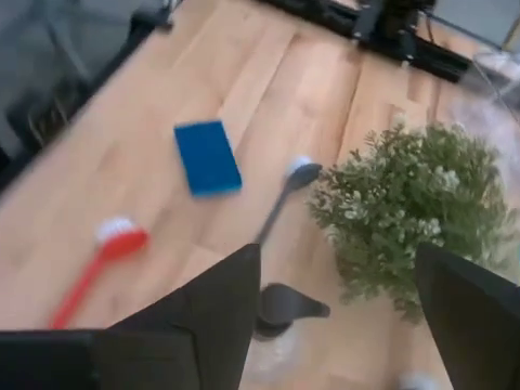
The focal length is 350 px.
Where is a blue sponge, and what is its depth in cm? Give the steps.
Position in the image: (213, 174)
Endpoints: (183, 165), (231, 151)
Size in the image = √((231 − 183)² + (165 − 151)²) = 50 px
Physical size ≈ 6.2 cm
Distance from the camera = focal length × physical size / size in the image = 350 × 6.2 / 50 = 43.4 cm
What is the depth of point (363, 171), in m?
0.291
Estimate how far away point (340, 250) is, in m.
0.275
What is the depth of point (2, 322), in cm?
31.3
